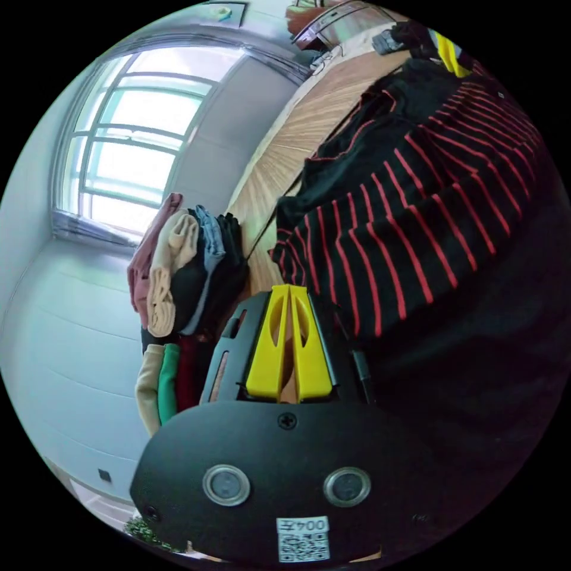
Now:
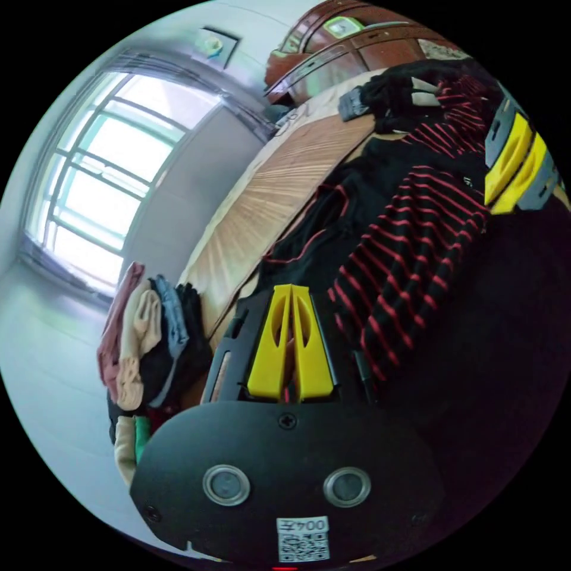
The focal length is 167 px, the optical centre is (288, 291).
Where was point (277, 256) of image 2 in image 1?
[323, 155]
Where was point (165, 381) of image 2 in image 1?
[198, 302]
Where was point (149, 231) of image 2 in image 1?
[187, 181]
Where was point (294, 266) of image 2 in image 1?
[342, 158]
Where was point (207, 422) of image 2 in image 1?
on the gripper
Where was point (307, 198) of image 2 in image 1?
[352, 107]
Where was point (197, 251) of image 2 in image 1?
[238, 190]
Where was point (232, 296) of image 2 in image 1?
[272, 211]
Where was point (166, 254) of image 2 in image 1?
[206, 202]
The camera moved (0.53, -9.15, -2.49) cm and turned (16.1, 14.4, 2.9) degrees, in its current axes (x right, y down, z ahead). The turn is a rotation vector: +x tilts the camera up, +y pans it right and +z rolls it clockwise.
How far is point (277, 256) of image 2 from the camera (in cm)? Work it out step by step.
Match in image 1: (323, 155)
Lens distortion: too large to triangulate
Estimated depth ≈ 30.5 cm
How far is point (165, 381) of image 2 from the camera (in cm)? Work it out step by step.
Match in image 1: (198, 302)
Lens distortion: too large to triangulate
Estimated depth ≈ 31.4 cm
